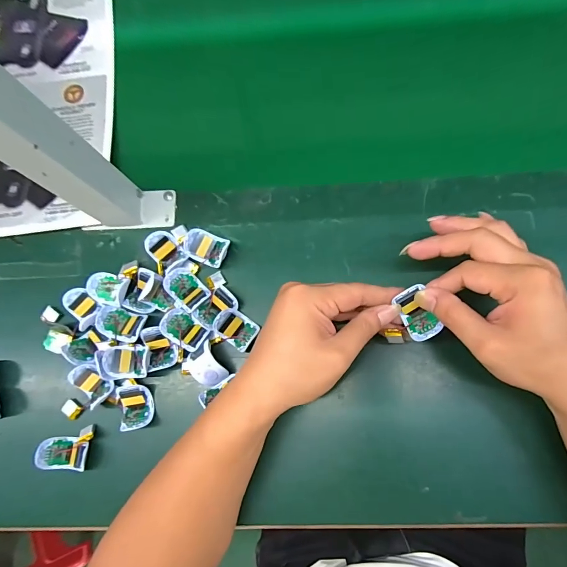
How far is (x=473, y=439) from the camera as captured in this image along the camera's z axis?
29.7cm

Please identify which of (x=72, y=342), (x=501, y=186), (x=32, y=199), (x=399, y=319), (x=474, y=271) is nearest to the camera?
(x=474, y=271)

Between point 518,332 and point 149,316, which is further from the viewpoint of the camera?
point 149,316

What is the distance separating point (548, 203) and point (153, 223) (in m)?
0.39

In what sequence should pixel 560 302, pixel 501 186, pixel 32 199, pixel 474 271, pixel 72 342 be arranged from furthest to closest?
1. pixel 32 199
2. pixel 72 342
3. pixel 501 186
4. pixel 474 271
5. pixel 560 302

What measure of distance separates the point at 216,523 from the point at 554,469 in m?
0.29

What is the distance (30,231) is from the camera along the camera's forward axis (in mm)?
429

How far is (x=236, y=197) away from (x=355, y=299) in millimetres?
191

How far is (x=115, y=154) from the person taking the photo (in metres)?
0.47

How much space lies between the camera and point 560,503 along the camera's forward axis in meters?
0.25

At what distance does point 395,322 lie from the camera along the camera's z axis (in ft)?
0.96

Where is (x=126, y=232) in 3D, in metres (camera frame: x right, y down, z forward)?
(-0.156, -0.046, 0.417)

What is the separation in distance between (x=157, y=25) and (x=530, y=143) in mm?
743

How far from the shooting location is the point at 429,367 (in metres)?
0.32

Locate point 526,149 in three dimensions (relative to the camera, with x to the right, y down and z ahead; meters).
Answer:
(0.551, -0.295, 0.795)

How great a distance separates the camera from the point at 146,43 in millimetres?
517

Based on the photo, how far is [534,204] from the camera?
33.3cm

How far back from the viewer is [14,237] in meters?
0.43

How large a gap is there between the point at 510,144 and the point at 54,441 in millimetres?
983

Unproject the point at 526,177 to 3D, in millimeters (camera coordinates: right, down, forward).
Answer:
(242, -102, 345)

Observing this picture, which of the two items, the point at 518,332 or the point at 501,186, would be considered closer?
the point at 518,332

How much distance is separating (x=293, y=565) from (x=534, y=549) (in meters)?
0.99
